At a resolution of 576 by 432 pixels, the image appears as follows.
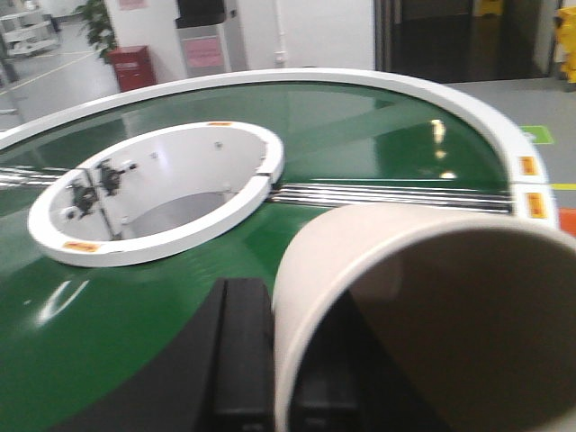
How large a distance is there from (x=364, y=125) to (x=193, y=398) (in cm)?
122.4

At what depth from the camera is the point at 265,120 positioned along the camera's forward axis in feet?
4.57

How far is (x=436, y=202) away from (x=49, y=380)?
0.72 meters

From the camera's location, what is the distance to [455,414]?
14.2 cm

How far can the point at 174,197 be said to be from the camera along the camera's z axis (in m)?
1.39

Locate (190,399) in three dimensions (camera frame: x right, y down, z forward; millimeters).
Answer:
(-14, 32, 69)

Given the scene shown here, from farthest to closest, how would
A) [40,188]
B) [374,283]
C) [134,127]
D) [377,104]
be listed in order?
[134,127] → [377,104] → [40,188] → [374,283]

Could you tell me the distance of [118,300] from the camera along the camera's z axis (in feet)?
2.50

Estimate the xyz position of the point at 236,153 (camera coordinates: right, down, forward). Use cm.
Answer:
(-12.4, -12.4, 129.4)

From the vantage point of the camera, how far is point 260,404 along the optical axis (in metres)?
0.08

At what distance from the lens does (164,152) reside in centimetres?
133.2

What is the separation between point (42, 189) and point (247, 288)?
1245mm

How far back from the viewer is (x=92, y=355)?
668 mm

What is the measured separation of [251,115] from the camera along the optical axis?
1451mm

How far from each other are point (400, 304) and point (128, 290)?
2.275 ft

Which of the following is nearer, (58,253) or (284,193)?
(58,253)

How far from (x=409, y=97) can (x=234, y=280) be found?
135.9 centimetres

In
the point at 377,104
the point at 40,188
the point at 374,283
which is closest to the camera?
the point at 374,283

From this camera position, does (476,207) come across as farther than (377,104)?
No

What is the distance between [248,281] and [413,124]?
1.17 metres

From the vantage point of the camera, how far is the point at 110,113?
166.2 centimetres

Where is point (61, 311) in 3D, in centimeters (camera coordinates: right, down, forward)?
(-36.7, 19.6, 75.6)
